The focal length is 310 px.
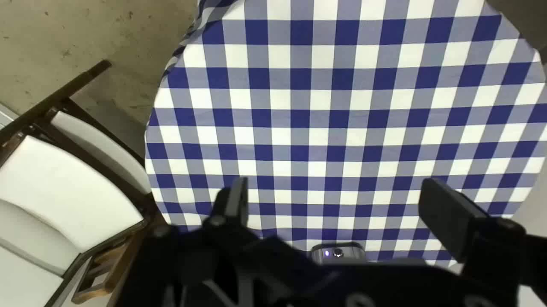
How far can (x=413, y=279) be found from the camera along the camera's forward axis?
0.293 feet

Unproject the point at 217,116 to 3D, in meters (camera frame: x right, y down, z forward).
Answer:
(-0.118, -0.080, 0.659)

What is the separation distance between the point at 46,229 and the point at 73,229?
12.5cm

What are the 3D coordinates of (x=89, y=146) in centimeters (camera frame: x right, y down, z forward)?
(-60.4, -2.8, 102.7)

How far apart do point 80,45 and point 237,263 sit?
1.597m

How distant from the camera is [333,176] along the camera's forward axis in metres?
0.730

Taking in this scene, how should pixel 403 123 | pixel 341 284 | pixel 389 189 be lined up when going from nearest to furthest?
pixel 341 284, pixel 403 123, pixel 389 189

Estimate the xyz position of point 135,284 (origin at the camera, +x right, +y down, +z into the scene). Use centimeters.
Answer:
(-3.7, 3.5, 8.5)

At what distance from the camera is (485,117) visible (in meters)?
0.633

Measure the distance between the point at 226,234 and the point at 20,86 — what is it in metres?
1.858

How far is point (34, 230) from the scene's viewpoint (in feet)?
3.848

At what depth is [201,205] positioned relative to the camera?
0.798m

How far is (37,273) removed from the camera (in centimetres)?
115.2

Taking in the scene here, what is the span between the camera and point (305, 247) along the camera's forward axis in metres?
0.864

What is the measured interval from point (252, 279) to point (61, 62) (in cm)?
168.8

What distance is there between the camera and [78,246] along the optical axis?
123.8 centimetres

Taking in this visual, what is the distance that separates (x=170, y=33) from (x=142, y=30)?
4.73 inches

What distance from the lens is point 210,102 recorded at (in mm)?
641

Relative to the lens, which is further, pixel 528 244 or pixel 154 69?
pixel 154 69

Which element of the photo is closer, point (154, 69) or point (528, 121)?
point (528, 121)

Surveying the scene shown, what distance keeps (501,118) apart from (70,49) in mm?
1591

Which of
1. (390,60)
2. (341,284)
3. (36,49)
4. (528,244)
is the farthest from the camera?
(36,49)

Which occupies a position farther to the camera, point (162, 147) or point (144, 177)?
point (144, 177)
